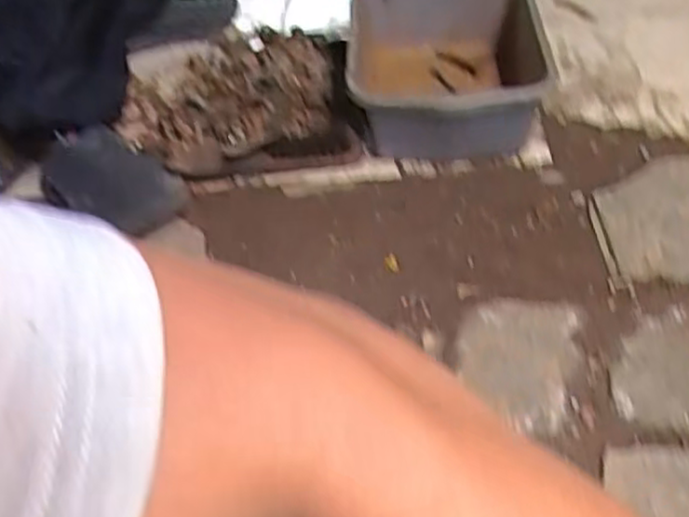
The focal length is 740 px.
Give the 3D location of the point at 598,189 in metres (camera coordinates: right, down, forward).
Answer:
(0.307, -0.084, 0.873)

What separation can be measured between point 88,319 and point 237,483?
43 mm

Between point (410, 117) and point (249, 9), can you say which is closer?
point (410, 117)

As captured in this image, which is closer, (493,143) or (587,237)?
(587,237)

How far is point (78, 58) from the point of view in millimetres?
830

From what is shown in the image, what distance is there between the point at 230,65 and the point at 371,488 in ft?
3.501

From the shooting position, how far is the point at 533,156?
3.132ft

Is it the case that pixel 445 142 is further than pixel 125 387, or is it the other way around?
pixel 445 142

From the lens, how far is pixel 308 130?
1066mm

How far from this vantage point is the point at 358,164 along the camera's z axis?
981 millimetres

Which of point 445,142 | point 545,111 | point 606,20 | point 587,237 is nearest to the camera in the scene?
point 587,237

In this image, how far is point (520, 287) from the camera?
0.796 metres

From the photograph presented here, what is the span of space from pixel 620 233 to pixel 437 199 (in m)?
0.223

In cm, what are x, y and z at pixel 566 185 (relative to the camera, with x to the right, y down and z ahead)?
(27.8, -9.1, 90.6)

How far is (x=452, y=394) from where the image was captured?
19.3 cm

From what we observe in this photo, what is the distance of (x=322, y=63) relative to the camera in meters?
1.110

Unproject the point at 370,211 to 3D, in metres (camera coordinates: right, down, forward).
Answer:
(0.033, -0.058, 0.924)

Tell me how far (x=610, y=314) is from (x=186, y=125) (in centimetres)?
65.4

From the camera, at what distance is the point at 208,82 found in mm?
1136

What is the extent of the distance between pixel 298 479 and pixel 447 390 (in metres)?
0.056

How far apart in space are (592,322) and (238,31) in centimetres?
82.6

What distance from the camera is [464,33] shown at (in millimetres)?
1098

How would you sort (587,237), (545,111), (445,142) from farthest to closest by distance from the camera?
(545,111), (445,142), (587,237)
